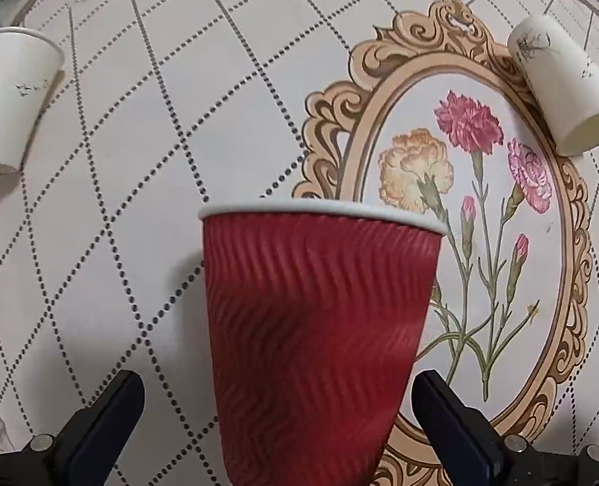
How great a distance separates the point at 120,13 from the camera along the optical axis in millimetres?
183

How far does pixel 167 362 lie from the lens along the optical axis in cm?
14.6

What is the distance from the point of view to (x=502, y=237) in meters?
0.16

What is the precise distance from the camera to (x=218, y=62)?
0.572 ft

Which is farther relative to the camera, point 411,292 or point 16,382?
point 16,382

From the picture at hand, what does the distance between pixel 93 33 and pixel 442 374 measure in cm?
32.3

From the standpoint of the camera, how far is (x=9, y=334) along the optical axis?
14.3 centimetres

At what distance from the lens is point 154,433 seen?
0.14 meters

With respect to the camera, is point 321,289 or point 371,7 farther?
point 371,7

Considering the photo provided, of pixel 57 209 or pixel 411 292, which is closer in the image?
pixel 411 292

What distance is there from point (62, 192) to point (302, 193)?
0.460 feet

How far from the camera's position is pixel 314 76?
17.4cm

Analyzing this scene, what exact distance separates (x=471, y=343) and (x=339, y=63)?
0.17m

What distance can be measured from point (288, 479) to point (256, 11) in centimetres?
24.9

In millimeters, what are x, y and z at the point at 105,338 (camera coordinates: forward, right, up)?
(147, -100, -48)

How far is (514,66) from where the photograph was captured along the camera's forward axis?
0.611ft

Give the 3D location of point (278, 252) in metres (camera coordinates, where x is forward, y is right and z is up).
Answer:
(0.074, -0.005, -0.002)
